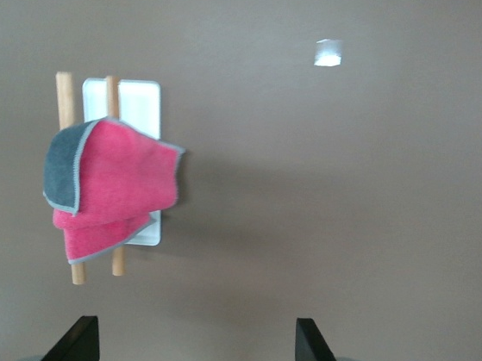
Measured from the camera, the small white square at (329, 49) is 17 in away.
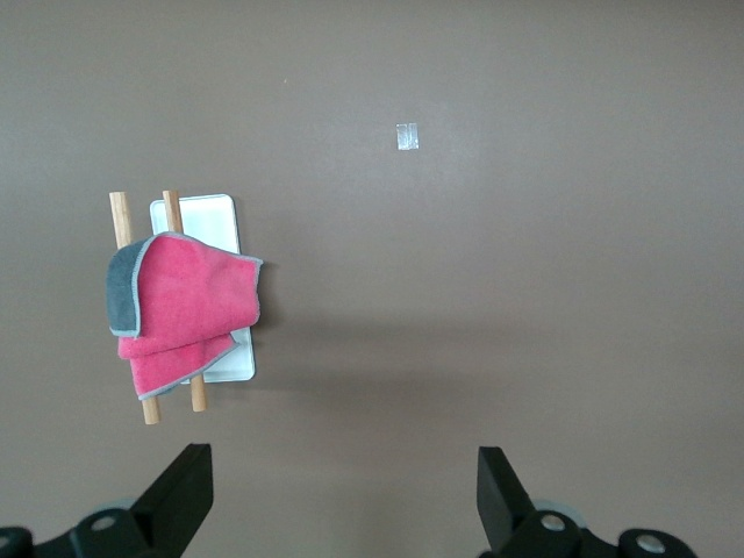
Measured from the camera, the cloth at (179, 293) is 18 in away.
